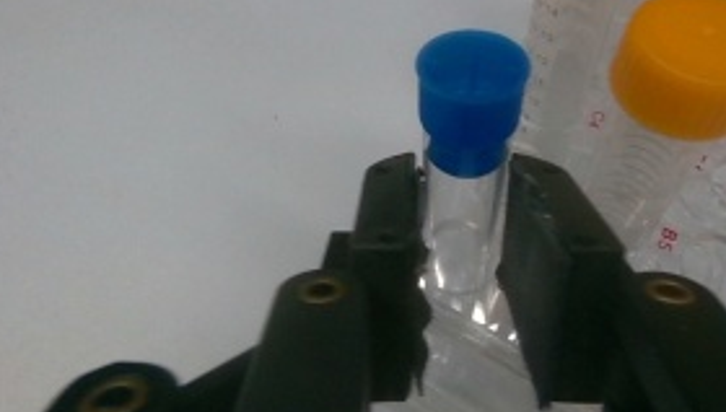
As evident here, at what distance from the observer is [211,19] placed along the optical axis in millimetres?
272

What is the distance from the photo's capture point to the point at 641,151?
0.278ft

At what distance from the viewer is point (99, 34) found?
0.894ft

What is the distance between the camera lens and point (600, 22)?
0.340 ft

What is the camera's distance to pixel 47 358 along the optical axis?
18.5 cm

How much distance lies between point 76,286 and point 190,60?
0.11m

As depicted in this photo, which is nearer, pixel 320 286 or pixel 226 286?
pixel 320 286

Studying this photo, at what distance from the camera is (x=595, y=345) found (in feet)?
0.24

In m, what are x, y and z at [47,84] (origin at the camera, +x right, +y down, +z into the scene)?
(-0.138, -0.054, 0.256)

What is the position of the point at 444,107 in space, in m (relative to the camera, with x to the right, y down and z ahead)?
(0.010, -0.011, 0.065)

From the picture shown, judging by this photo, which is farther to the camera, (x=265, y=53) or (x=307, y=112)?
(x=265, y=53)

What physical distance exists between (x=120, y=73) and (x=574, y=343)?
0.24m

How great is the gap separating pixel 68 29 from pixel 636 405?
11.51 inches

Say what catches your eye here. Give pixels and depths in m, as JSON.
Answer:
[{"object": "blue-capped tube", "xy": [468, 174], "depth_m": 0.075}]

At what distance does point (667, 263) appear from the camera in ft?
0.36

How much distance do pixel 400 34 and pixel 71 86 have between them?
14.7 cm

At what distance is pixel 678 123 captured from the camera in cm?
7.4
